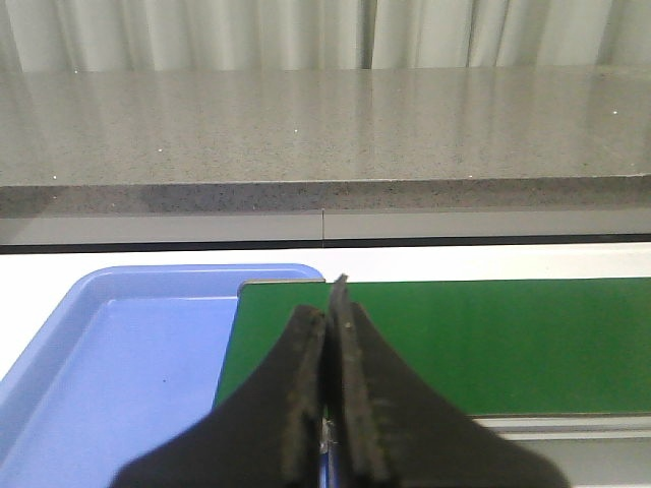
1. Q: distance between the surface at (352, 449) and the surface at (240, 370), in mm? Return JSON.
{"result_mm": 314}
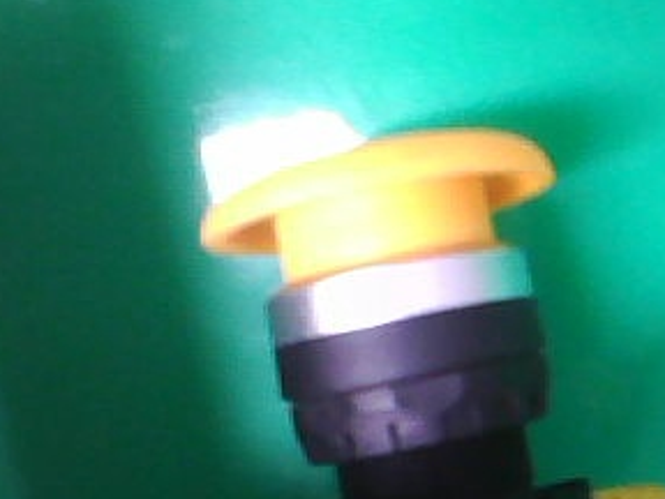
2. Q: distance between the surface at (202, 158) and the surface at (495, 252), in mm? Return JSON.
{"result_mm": 49}
